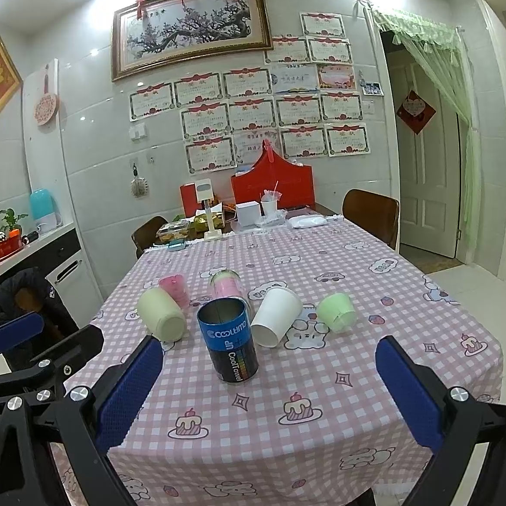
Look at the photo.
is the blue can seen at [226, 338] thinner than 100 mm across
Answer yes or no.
Yes.
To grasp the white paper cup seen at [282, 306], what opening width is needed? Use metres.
0.059 m.
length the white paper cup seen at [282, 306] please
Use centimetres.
10.8 cm.
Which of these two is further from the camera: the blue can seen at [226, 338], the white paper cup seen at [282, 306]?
The white paper cup.
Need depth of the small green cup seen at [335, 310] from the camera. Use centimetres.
41.6 cm.
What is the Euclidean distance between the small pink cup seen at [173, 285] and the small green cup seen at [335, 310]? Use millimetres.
341 mm.
